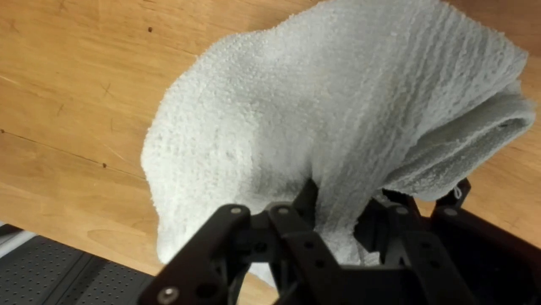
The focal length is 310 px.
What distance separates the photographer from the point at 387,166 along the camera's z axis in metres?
0.131

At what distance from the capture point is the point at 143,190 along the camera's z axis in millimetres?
370

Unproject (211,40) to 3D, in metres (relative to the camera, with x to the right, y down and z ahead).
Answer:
(-0.055, -0.105, 0.285)

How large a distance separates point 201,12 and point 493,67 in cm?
23.4

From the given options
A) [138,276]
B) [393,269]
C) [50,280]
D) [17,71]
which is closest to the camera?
[393,269]

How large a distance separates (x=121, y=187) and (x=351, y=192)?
1.070 ft

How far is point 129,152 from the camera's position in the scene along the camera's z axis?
1.158ft

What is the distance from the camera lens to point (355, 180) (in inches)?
5.19

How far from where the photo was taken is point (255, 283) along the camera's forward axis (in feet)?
1.288

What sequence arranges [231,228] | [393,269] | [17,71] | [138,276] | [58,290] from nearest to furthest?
1. [393,269]
2. [231,228]
3. [17,71]
4. [58,290]
5. [138,276]

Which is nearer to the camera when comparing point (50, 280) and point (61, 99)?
point (61, 99)

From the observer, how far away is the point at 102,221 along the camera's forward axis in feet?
1.325

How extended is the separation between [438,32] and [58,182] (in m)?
0.439

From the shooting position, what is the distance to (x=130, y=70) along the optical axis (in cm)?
31.4

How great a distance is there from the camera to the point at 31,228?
43.6 cm

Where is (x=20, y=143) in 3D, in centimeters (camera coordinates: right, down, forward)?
(-31.0, -1.3, 38.3)

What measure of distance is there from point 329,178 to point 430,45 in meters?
0.067

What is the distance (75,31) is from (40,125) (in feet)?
0.423

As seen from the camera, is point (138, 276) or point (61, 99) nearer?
point (61, 99)

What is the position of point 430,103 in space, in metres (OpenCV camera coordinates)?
(0.065, -0.021, 0.126)

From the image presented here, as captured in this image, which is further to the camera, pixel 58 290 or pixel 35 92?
pixel 58 290

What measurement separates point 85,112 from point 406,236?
35.8 centimetres

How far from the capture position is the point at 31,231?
0.437 meters
